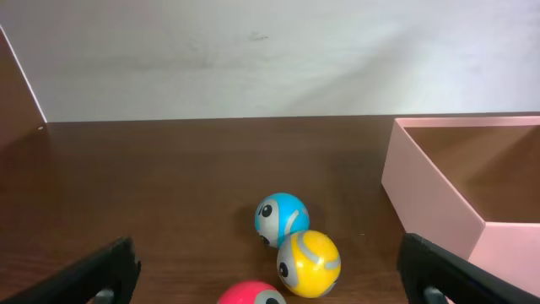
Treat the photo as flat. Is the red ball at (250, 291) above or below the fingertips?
In the photo, the red ball at (250, 291) is below the fingertips.
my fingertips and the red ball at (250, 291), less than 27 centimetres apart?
yes
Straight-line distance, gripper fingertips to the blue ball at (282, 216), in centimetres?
About 18.4 centimetres from the blue ball at (282, 216).
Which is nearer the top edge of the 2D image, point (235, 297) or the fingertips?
The fingertips are closer to the top edge than point (235, 297).
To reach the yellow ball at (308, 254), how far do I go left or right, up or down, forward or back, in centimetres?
The move is 3.2 centimetres to the right, 10.8 centimetres down and 10.0 centimetres forward.
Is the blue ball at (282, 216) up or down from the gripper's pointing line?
To aim directly at the blue ball at (282, 216), the end effector must shift, in its own frame, down.
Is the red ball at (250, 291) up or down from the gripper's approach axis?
For pointing at the red ball at (250, 291), the required vertical shift in the gripper's frame is down.
